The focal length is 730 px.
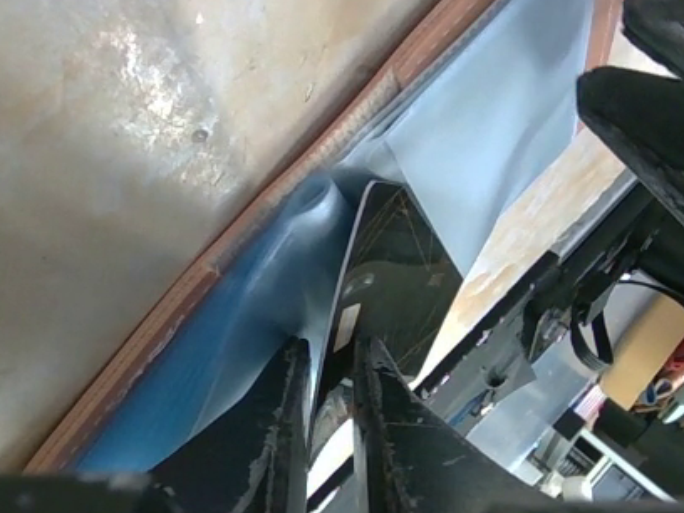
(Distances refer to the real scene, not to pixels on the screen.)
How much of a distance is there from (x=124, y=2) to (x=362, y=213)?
2.43 inches

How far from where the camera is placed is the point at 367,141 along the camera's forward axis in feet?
0.410

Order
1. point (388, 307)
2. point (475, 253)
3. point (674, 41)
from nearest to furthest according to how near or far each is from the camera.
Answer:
point (674, 41) < point (388, 307) < point (475, 253)

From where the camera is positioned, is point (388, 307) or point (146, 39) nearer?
point (146, 39)

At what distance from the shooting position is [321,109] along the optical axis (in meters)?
0.115

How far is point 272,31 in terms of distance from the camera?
0.095 m

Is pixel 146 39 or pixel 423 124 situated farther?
pixel 423 124

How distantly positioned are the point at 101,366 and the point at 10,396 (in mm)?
15

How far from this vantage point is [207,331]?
4.65 inches

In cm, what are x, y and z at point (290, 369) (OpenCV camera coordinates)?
(-0.8, 1.9, 11.9)

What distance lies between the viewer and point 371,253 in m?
0.138

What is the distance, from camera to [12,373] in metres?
0.099

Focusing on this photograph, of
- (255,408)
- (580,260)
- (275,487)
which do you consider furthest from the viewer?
(580,260)

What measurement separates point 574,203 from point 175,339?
202 millimetres

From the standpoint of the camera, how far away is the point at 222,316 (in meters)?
0.119

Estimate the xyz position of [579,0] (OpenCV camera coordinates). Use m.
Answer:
(0.048, -0.051, 0.146)

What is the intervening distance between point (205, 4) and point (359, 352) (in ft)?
0.240

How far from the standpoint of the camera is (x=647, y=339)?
2.333 feet

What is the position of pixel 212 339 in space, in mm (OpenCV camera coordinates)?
(-21, 14, 118)

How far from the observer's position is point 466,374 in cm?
32.3

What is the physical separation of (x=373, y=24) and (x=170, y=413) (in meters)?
0.070

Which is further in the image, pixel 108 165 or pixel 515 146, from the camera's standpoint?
pixel 515 146
